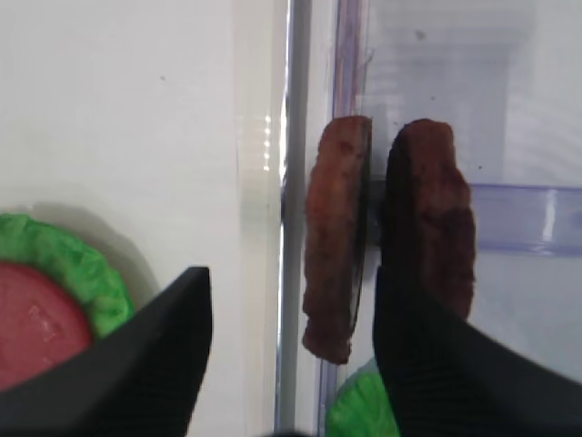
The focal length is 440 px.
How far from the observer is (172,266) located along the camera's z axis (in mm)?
231

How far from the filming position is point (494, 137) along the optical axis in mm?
214

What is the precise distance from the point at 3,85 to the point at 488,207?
246mm

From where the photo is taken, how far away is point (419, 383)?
0.285 ft

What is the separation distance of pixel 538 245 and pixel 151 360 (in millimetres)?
208

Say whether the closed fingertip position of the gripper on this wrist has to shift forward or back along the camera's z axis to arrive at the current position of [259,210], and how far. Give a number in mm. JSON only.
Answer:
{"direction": "forward", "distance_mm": 102}

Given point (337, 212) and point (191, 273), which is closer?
point (191, 273)

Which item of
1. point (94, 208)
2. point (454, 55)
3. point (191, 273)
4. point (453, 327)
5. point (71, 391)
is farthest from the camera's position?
point (94, 208)

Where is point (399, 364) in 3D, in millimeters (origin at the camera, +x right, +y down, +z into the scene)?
(24, 36, 100)

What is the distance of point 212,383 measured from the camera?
0.795 ft

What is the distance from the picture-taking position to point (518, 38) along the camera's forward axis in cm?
20.4

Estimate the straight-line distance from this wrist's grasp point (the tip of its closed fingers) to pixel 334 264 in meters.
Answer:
0.02

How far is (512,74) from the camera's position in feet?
0.68

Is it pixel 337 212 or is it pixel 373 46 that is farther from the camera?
pixel 373 46

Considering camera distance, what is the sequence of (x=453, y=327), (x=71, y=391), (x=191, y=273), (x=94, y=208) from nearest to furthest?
(x=71, y=391)
(x=453, y=327)
(x=191, y=273)
(x=94, y=208)

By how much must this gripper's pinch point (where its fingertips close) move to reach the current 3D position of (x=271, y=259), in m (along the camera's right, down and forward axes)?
(-0.011, 0.003, 0.106)

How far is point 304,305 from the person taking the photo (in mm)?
144

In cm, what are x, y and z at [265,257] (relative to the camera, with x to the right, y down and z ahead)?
(-1.5, 2.7, 22.8)

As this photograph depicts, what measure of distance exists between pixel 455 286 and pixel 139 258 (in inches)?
6.40

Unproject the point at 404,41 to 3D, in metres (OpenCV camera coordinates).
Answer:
(0.051, -0.076, 0.208)

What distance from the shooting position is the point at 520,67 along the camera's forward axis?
207mm

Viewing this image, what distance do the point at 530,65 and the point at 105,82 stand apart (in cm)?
20.1

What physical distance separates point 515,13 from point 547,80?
0.113ft

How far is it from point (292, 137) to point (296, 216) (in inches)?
1.55

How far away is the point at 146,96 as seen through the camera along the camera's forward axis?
0.22 m

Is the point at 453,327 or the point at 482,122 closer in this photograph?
the point at 453,327

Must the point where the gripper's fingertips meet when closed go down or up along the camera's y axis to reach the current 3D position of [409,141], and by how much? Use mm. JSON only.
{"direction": "up", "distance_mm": 47}
